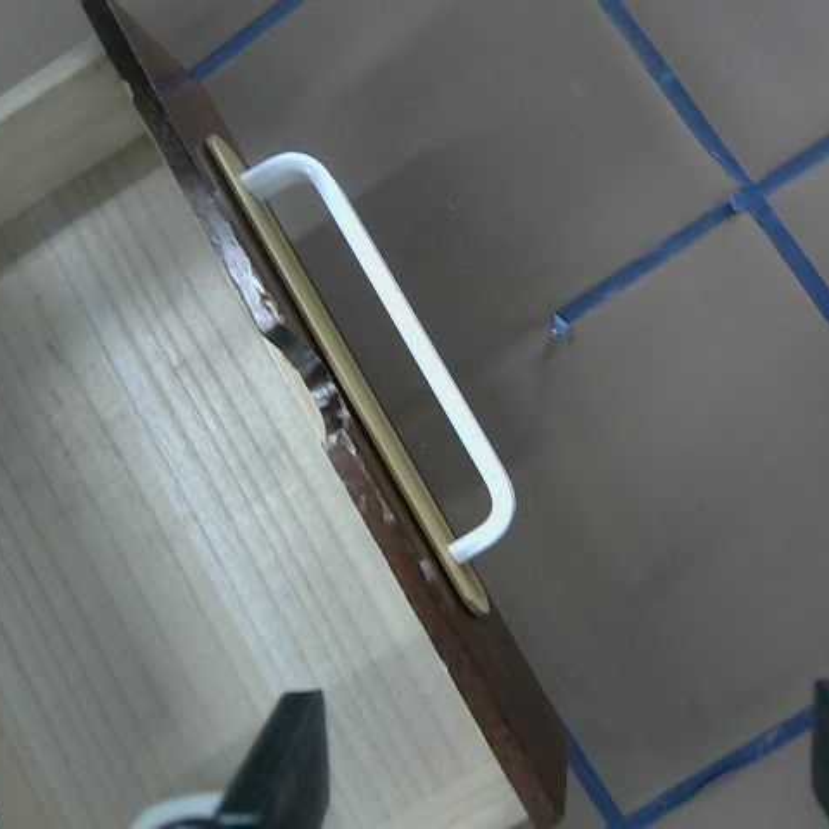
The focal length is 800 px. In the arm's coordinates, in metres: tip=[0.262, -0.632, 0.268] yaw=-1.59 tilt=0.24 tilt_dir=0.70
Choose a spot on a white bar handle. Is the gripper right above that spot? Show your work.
White bar handle: pixel (287, 168)
Going straight down, the gripper lands at: (609, 566)
Gap right in the image ≈ -0.111 m
Gap up in the image ≈ 0.164 m
Image right, in the arm's axes = (cos(yaw), sin(yaw)) = (cos(-1.59), sin(-1.59)) = (-0.019, -1.000)
Image up, in the arm's axes = (-sin(yaw), cos(yaw)) = (1.000, -0.019)
Move = gap right · image right + gap up · image up = -0.111 · (-0.019, -1.000) + 0.164 · (1.000, -0.019) = (0.166, 0.108) m
Target = tip + move = (0.262, -0.632) + (0.166, 0.108) = (0.428, -0.524) m
Distance to move = √(0.166² + 0.108²) = 0.198 m
Lined up (within 0.02 m)? 0.198 ≥ 0.02, so no
